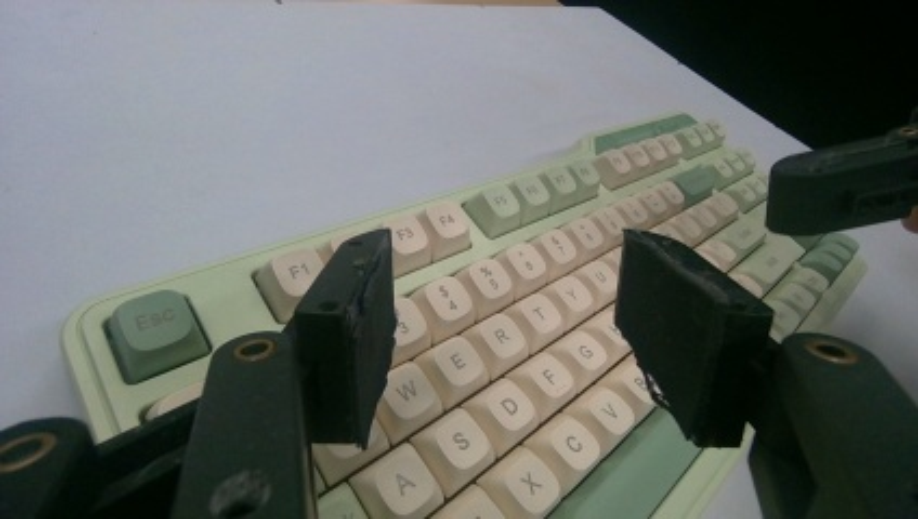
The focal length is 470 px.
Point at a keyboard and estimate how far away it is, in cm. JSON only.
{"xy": [525, 431], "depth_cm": 13.4}
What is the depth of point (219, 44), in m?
0.274
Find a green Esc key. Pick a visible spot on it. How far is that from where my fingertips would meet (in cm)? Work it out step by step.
Where the fingertips would meet: pixel (500, 268), depth: about 11.2 cm
Green Esc key: pixel (156, 340), depth: about 11.1 cm
Forward = object depth - fingertip depth = 11.1 - 11.2 = -0.1 cm
Right of the fingertips: about -8.2 cm
Down from the fingertips: about 1.7 cm
Straight-line distance = sqrt(forward^2 + right^2 + down^2) = sqrt((-0.1)^2 + (-8.2)^2 + 1.7^2) = 8.4 cm
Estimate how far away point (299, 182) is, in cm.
21.7
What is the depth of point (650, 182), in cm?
24.9
